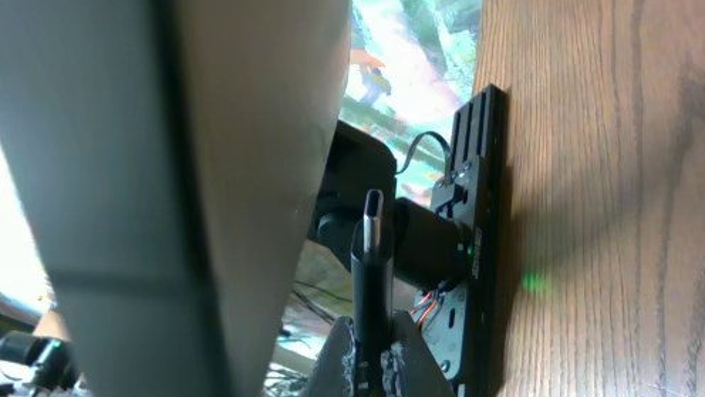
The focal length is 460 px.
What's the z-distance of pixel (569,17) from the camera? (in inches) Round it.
17

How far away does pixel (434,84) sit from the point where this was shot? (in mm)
980

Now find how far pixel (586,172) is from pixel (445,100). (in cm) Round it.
71

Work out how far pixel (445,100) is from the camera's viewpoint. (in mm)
1006

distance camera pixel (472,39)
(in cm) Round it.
86

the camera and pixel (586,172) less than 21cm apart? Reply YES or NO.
NO

